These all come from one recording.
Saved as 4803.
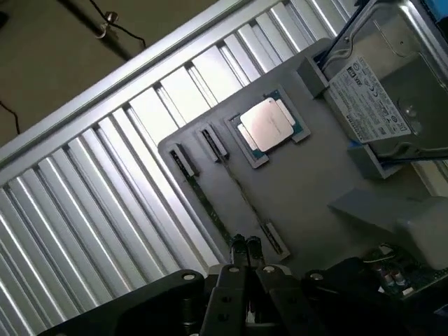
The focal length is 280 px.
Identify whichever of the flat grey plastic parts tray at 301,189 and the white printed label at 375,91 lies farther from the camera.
flat grey plastic parts tray
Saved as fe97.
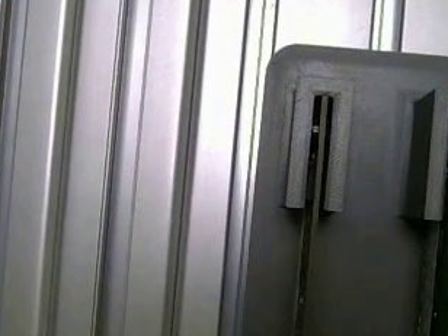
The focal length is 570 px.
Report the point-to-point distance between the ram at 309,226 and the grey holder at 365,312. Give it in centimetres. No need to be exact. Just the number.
3
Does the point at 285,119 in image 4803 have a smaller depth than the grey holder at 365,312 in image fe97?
Nope.
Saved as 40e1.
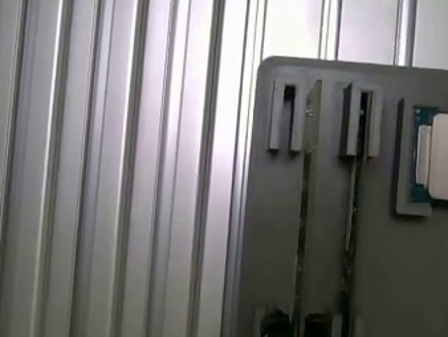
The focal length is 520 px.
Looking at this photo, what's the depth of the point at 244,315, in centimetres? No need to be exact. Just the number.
26
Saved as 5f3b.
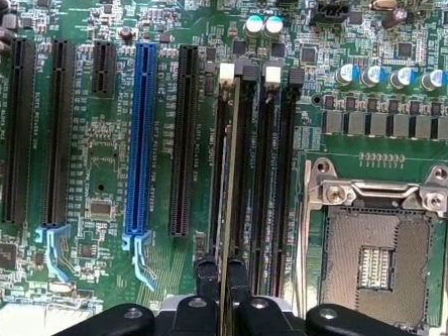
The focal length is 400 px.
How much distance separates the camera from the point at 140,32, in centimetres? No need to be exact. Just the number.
19
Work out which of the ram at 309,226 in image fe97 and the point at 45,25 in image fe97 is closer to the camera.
ram at 309,226 in image fe97
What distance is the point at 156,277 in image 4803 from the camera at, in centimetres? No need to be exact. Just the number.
29
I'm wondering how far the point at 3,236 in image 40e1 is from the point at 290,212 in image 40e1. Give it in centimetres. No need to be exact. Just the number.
15
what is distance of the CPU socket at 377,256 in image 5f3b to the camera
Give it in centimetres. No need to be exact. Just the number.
20
